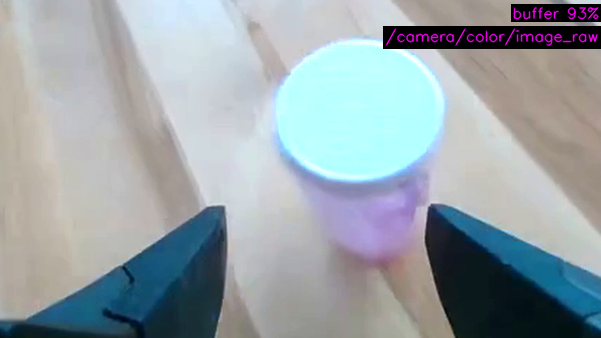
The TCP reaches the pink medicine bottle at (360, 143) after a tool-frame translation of 0.000 m right, 0.031 m up and 0.028 m back.
